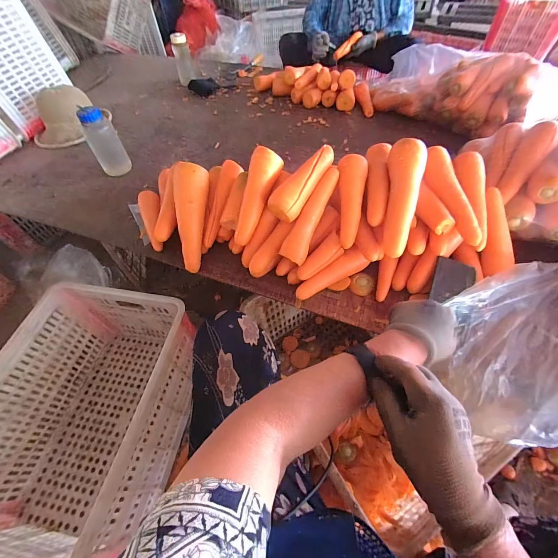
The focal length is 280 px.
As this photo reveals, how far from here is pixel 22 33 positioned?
2.976 feet

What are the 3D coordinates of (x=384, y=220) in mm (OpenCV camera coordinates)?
(197, -111, 524)

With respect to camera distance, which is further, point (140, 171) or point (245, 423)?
point (140, 171)

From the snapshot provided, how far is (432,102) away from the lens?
90.6cm

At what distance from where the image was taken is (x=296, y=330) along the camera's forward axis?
2.928 ft

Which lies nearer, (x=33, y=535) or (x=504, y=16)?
(x=33, y=535)

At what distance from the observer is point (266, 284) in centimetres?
60.0

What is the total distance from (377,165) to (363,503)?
2.283 ft

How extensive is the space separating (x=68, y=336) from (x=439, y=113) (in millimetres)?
1252

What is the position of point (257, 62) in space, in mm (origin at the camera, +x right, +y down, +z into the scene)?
(-100, -999, 1290)

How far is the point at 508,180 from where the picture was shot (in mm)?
550

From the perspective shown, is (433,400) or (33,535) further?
(33,535)

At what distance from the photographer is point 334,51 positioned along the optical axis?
1.302 m

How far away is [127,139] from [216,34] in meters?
1.533

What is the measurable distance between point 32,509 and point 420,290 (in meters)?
1.000

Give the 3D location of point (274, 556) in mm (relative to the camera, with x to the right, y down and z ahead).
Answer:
(-4, 259, 260)

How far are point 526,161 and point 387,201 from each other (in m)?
0.288

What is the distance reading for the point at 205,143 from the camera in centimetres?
91.4

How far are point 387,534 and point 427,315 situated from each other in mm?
391

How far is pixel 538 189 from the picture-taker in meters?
0.517

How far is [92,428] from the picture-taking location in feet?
2.447

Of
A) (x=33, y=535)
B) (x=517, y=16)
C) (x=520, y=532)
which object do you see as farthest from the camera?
(x=517, y=16)

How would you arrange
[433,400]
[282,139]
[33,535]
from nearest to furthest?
1. [433,400]
2. [33,535]
3. [282,139]
